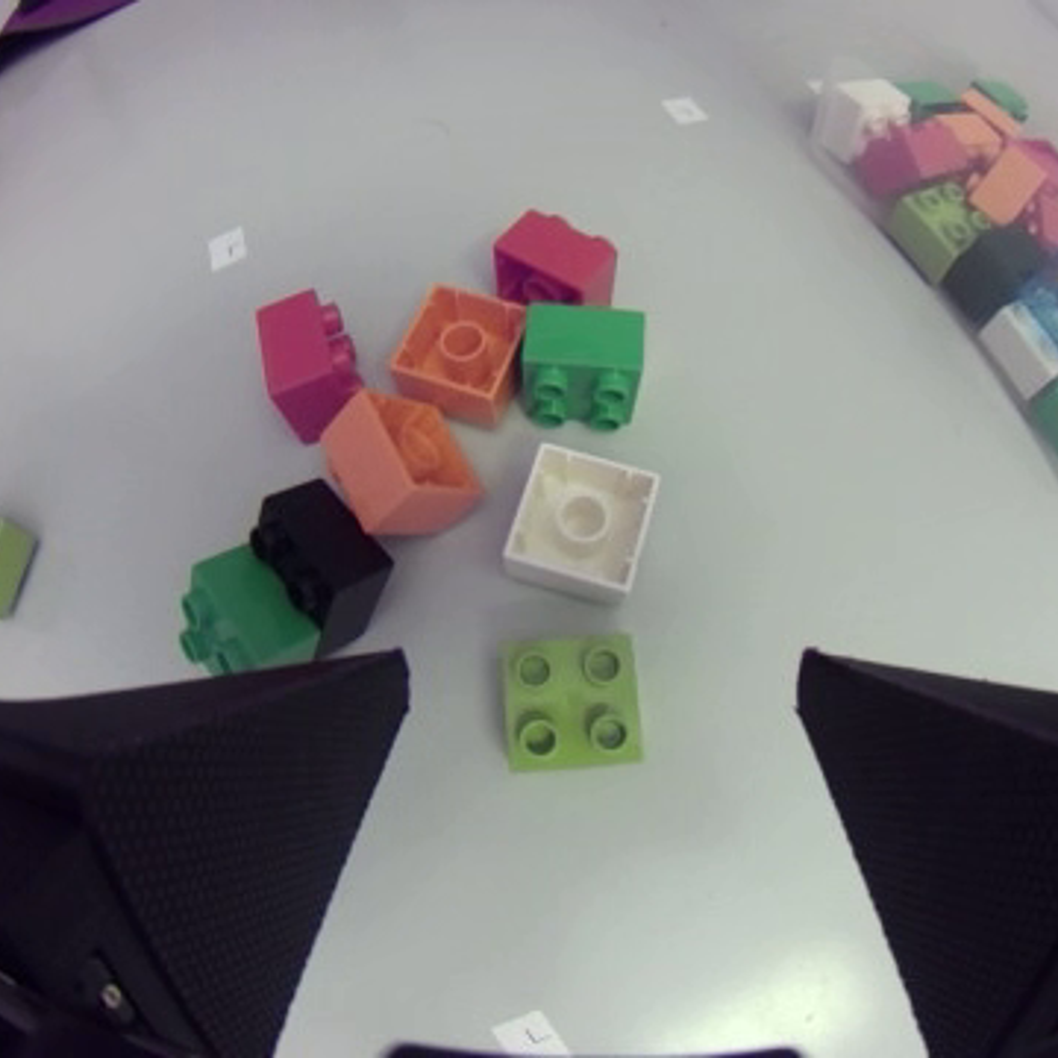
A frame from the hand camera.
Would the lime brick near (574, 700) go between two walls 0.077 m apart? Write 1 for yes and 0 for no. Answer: 1
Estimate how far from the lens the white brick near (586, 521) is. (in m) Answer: 0.171 m.
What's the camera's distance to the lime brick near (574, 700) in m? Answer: 0.150 m.
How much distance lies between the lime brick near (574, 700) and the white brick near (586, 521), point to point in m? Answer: 0.046 m.
